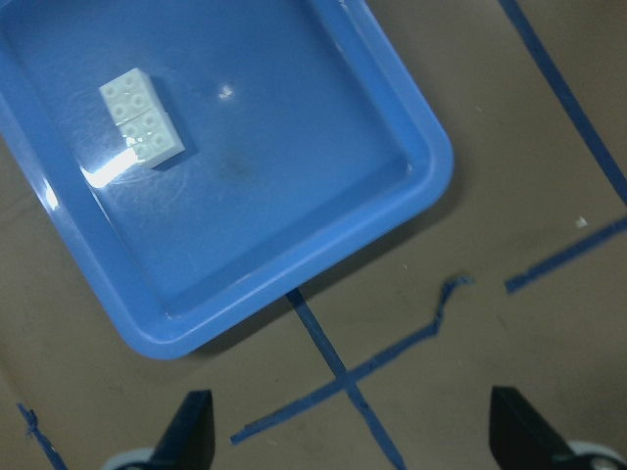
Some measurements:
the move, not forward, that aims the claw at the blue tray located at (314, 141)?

Left: 0.5 inches, then up: 4.4 inches

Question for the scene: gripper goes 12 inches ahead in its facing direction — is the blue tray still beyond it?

No

